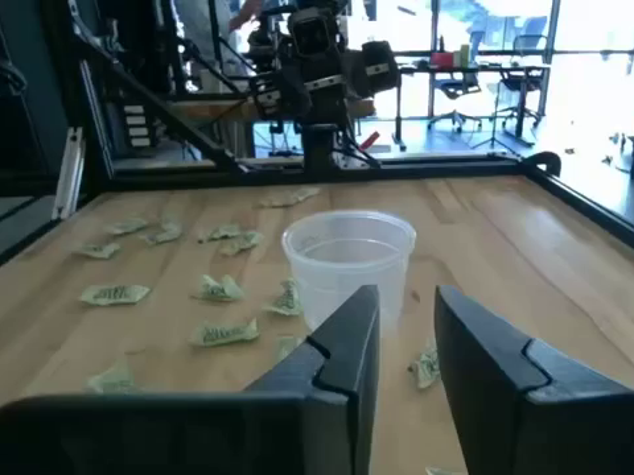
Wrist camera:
Question: In a straight line, how far is the translucent white cup from the fingertips?
Answer: roughly 0.286 m

